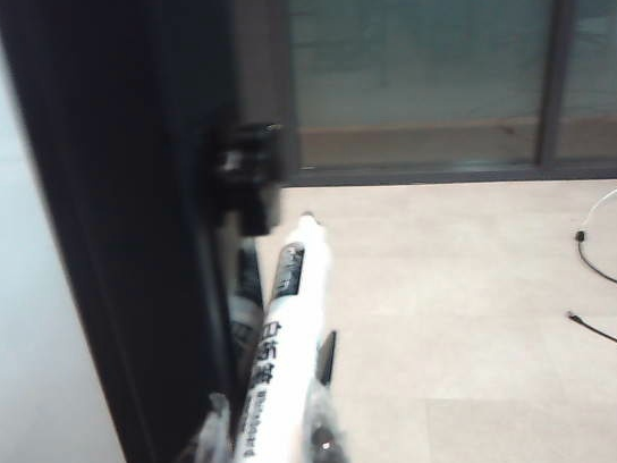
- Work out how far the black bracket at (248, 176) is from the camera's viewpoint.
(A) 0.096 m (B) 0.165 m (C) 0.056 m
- A
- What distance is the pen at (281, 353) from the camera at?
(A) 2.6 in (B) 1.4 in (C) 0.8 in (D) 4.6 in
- D
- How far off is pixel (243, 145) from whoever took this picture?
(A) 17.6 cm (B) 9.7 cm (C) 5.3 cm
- B
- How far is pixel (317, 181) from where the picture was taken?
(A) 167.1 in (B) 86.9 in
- B
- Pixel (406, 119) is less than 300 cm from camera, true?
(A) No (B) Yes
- B
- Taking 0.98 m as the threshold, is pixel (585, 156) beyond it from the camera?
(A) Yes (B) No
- A
